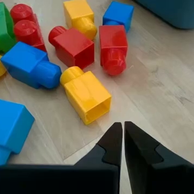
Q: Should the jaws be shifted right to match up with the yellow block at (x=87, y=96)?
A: No.
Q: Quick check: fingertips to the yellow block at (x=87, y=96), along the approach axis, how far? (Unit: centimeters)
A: 5.8
